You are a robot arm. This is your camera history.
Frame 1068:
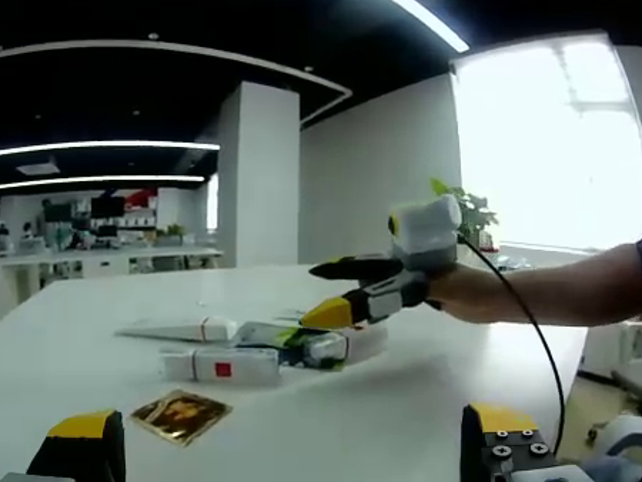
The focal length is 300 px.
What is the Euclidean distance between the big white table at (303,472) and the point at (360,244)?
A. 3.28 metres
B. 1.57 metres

A

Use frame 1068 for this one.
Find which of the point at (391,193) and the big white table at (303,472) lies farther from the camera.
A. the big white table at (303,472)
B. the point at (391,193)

B

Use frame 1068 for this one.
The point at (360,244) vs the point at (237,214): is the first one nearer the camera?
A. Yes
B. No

B

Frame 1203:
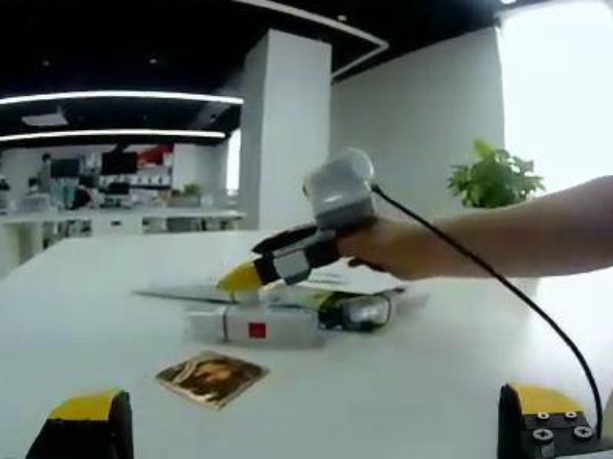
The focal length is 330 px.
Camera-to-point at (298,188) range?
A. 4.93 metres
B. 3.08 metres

B

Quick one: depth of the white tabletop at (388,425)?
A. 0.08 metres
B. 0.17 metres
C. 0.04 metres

B

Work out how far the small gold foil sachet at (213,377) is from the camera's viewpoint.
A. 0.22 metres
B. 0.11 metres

A

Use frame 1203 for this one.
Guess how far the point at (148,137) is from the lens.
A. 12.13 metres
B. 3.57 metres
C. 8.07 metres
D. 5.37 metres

D

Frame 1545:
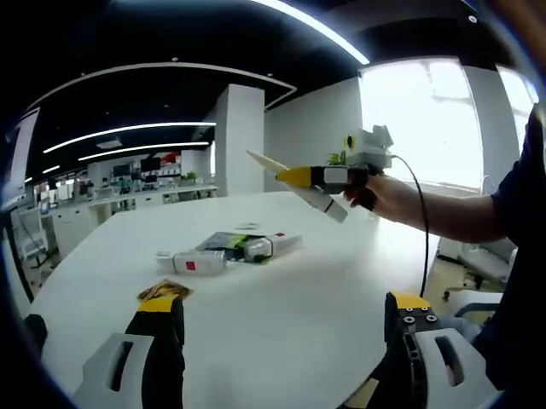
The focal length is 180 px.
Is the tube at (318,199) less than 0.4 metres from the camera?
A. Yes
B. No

A

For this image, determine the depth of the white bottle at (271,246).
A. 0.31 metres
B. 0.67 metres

A

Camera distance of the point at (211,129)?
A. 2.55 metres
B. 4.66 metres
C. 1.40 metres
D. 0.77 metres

B

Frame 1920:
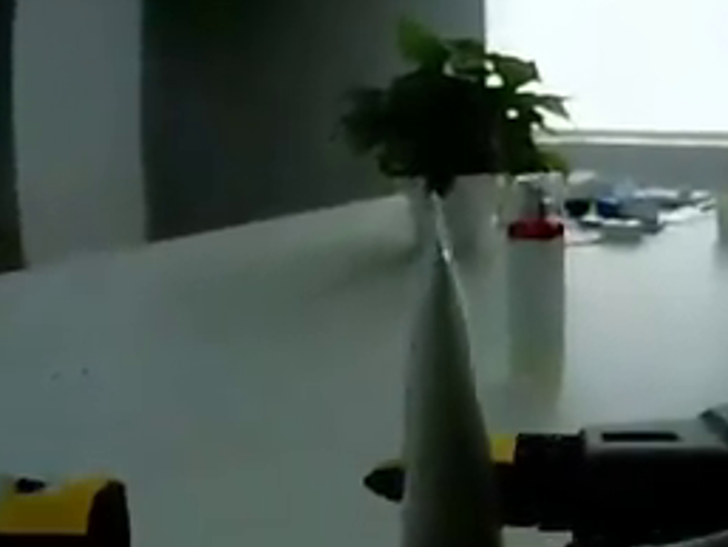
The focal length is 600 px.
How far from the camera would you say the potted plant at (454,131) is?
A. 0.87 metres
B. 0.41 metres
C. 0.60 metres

A

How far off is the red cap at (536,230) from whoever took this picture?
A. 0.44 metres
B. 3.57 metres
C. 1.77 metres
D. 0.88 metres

A

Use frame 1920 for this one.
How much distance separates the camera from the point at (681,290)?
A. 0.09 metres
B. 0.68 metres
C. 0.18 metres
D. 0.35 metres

B

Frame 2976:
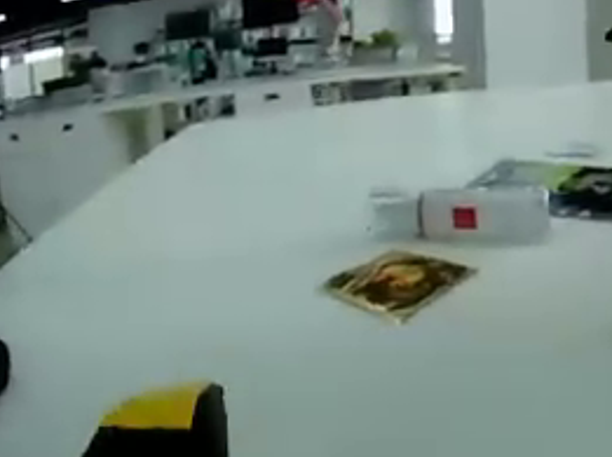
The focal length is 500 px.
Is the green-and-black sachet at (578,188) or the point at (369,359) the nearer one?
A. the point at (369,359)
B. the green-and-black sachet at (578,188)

A

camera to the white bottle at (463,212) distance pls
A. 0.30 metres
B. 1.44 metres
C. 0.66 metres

A

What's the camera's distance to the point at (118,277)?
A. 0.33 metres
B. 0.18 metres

A

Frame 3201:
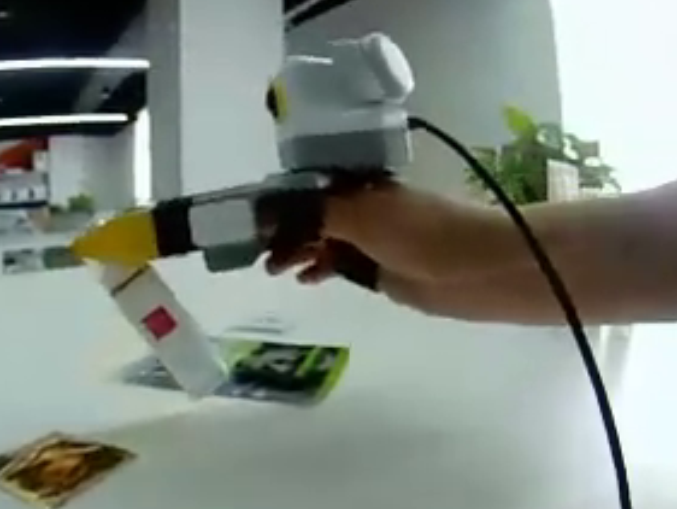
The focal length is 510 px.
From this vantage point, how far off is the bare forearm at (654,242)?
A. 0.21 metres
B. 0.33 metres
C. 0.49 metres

A

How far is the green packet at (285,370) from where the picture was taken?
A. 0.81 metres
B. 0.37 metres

B

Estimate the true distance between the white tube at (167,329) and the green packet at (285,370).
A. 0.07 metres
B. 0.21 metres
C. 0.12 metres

C

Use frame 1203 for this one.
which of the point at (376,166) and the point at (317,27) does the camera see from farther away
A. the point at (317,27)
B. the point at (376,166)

B

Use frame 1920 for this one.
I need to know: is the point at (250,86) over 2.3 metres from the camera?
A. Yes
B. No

A

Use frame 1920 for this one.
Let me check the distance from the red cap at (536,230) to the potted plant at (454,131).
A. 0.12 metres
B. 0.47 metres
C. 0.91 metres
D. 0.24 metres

B

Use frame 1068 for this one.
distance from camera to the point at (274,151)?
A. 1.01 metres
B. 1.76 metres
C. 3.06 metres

C

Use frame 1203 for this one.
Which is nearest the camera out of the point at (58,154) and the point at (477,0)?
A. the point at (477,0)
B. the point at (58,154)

A

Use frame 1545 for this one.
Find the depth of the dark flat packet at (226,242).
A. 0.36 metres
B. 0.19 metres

A

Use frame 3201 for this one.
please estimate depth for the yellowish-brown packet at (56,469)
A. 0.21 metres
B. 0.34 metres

A

